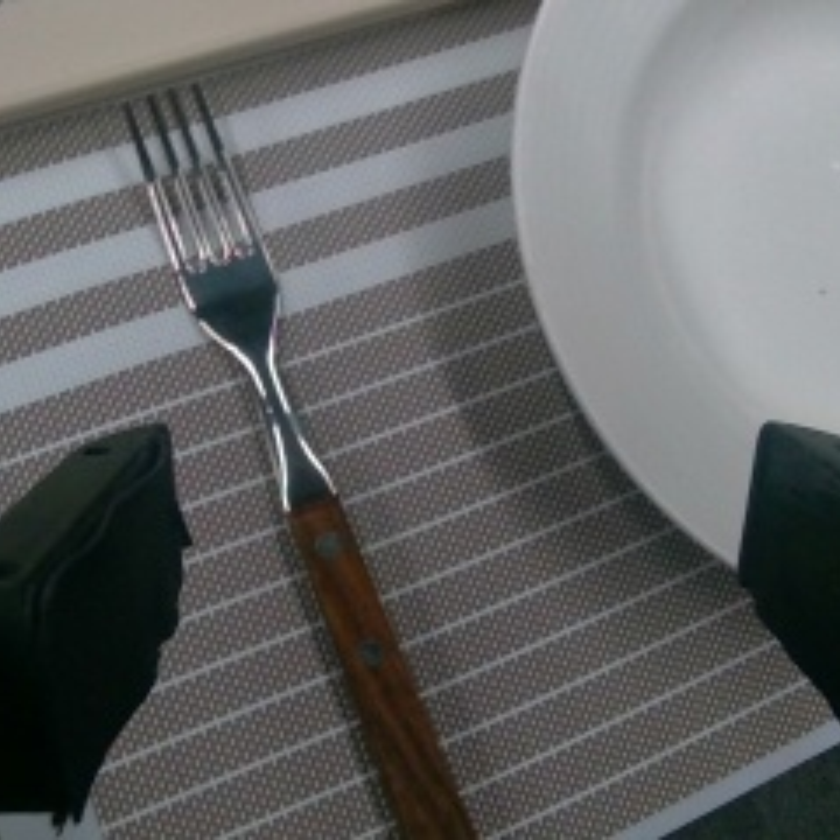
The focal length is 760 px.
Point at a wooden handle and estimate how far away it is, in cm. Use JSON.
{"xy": [404, 743], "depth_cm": 18.6}
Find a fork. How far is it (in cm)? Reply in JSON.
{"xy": [190, 183], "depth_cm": 19.8}
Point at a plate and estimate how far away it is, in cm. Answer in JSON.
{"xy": [824, 180], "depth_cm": 21.4}
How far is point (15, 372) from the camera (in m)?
0.19
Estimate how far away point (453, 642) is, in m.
0.20
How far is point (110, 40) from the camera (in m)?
0.20
